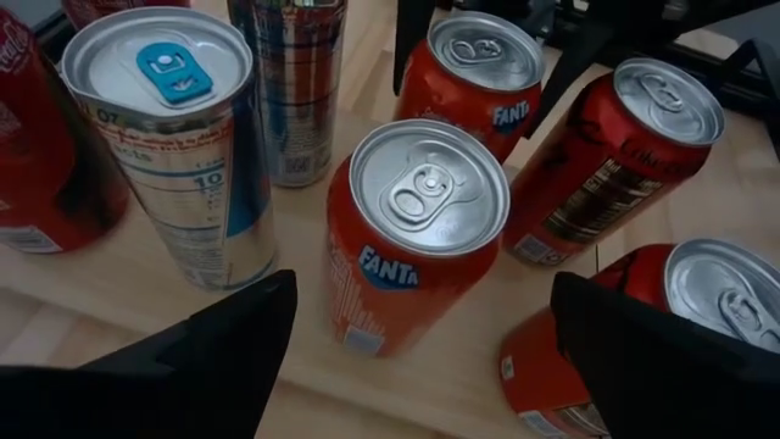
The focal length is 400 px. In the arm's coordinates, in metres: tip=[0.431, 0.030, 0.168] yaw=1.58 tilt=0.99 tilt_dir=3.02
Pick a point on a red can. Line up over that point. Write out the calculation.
Red can: at (624, 150)
Where the gripper would land: (369, 394)
Gap right in the image ≈ 0.097 m
Gap up in the image ≈ 0.080 m
Image right, in the arm's axes = (cos(yaw), sin(yaw)) = (cos(1.58), sin(1.58)) = (-0.009, 1.000)
Image up, in the arm's axes = (-sin(yaw), cos(yaw)) = (-1.000, -0.009)
Move = gap right × image right + gap up × image up = 0.097 × (-0.009, 1.000) + 0.080 × (-1.000, -0.009) = (-0.081, 0.096) m
New position = tip + move = (0.431, 0.030) + (-0.081, 0.096) = (0.350, 0.126) m
Distance to move = √((-0.081)² + 0.096²) = 0.126 m
Lined up before moving (within 0.02 m)? 0.126 ≥ 0.02, so no
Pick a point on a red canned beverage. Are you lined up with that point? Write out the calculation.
Red canned beverage: at (418, 195)
Where the gripper would land: (369, 394)
Gap right in the image ≈ -0.003 m
Gap up in the image ≈ 0.032 m
Image right, in the arm's axes = (cos(yaw), sin(yaw)) = (cos(1.58), sin(1.58)) = (-0.009, 1.000)
Image up, in the arm's axes = (-sin(yaw), cos(yaw)) = (-1.000, -0.009)
Move = gap right × image right + gap up × image up = -0.003 × (-0.009, 1.000) + 0.032 × (-1.000, -0.009) = (-0.032, -0.003) m
New position = tip + move = (0.431, 0.030) + (-0.032, -0.003) = (0.399, 0.027) m
Distance to move = √((-0.032)² + (-0.003)²) = 0.032 m
Lined up (within 0.02 m)? 0.032 ≥ 0.02, so no
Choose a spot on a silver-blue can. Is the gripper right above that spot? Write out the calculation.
Silver-blue can: at (159, 68)
Where the gripper would land: (369, 394)
Gap right in the image ≈ -0.085 m
Gap up in the image ≈ 0.059 m
Image right, in the arm's axes = (cos(yaw), sin(yaw)) = (cos(1.58), sin(1.58)) = (-0.009, 1.000)
Image up, in the arm's axes = (-sin(yaw), cos(yaw)) = (-1.000, -0.009)
Move = gap right × image right + gap up × image up = -0.085 × (-0.009, 1.000) + 0.059 × (-1.000, -0.009) = (-0.058, -0.086) m
New position = tip + move = (0.431, 0.030) + (-0.058, -0.086) = (0.373, -0.056) m
Distance to move = √((-0.058)² + (-0.086)²) = 0.104 m
Lined up (within 0.02 m)? 0.104 ≥ 0.02, so no
